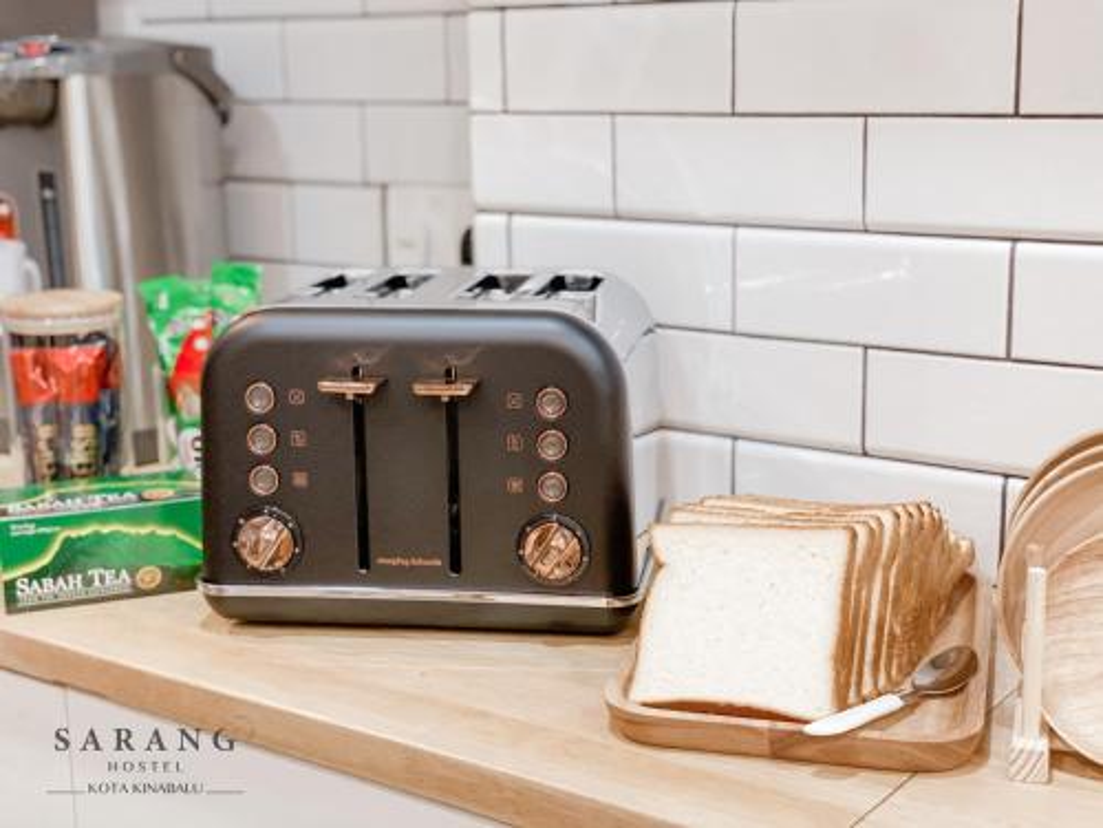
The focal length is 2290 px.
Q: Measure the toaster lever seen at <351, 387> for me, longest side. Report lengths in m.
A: I'd guess 0.04m.
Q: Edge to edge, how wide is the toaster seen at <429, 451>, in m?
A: Best guess: 0.32m.
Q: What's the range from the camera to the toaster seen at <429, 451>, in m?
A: That's 1.60m.
